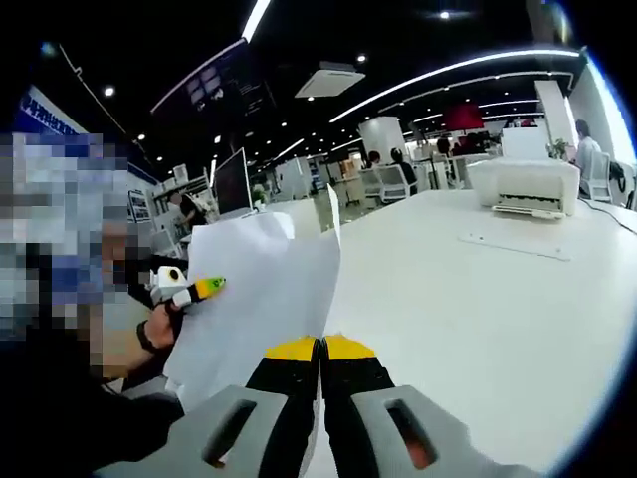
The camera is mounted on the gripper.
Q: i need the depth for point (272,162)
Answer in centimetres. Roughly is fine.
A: about 485 centimetres
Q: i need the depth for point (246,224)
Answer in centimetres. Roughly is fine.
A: about 33 centimetres
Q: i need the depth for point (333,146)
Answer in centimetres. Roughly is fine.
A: about 492 centimetres
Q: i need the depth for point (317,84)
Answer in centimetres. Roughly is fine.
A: about 259 centimetres
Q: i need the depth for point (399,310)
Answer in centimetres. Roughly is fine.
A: about 26 centimetres
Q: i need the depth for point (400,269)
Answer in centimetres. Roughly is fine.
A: about 37 centimetres
